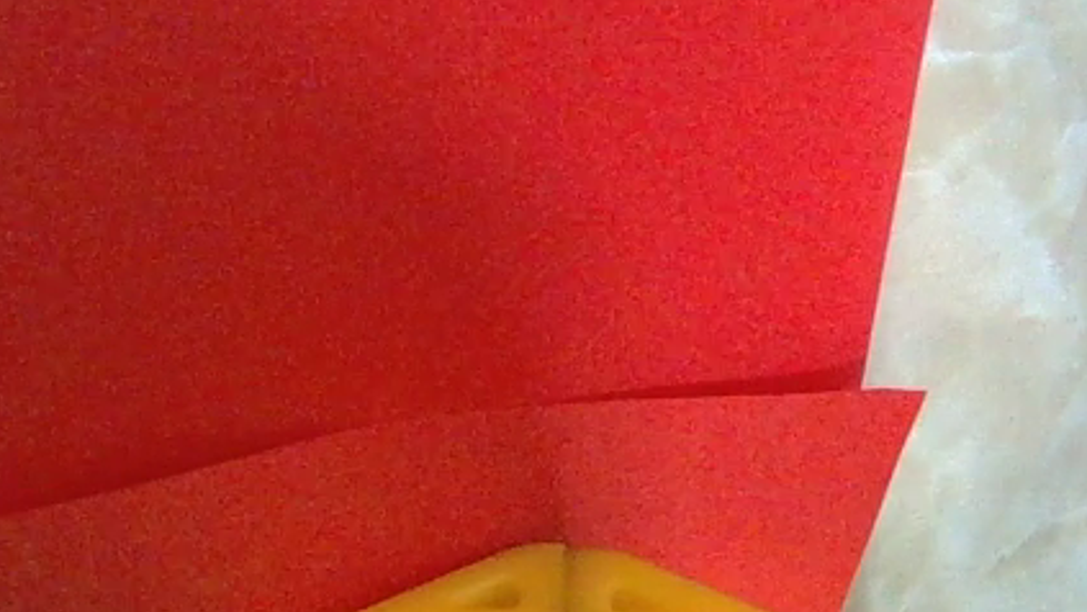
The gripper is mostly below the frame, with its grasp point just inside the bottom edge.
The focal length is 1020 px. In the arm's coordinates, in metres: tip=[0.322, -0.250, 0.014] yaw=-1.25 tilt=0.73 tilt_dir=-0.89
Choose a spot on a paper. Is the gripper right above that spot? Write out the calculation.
Paper: at (343, 42)
Spot straight below the gripper: (548, 587)
Offset right in the picture ~ -0.019 m
Offset up in the picture ~ 0.052 m
Picture right, in the arm's axes = (cos(yaw), sin(yaw)) = (cos(-1.25), sin(-1.25)) = (0.315, -0.949)
Picture up, in the arm's axes = (-sin(yaw), cos(yaw)) = (0.949, 0.315)
Move = offset right * picture right + offset up * picture up = -0.019 * (0.315, -0.949) + 0.052 * (0.949, 0.315) = (0.043, 0.034) m
New position = tip + move = (0.322, -0.250) + (0.043, 0.034) = (0.365, -0.216) m
Length of the move = sqrt(0.043**2 + 0.034**2) = 0.055 m
Lined up (within 0.02 m)? 0.055 >= 0.02, so no
